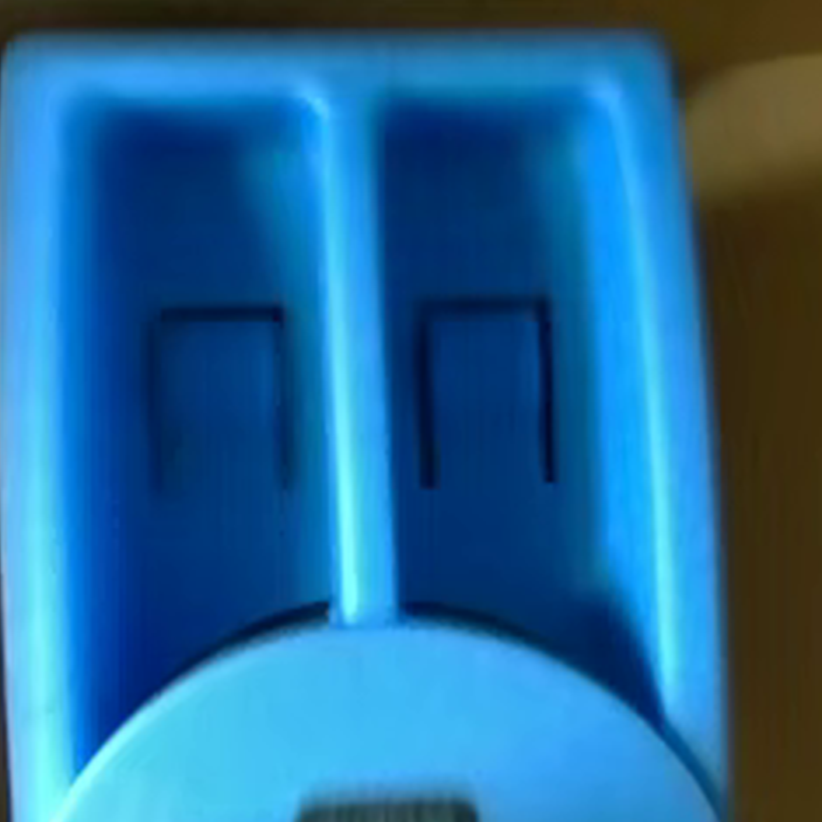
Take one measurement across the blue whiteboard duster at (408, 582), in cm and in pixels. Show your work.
Real span ≈ 5.3 cm
Opposite edges: (4, 596), (714, 572)
Span in the image = √((714 - 4)² + (596 - 572)²) = 710 px
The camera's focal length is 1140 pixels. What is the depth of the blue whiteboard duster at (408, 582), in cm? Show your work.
Distance = focal length × real span / span in the image = 1140 × 5.3 / 710 = 8.5 cm
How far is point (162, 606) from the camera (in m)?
0.09
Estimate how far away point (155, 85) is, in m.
0.09
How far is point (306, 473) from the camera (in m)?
0.09
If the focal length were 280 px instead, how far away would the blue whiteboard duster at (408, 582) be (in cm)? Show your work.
Distance = focal length × real span / span in the image = 280 × 5.3 / 710 = 2.1 cm
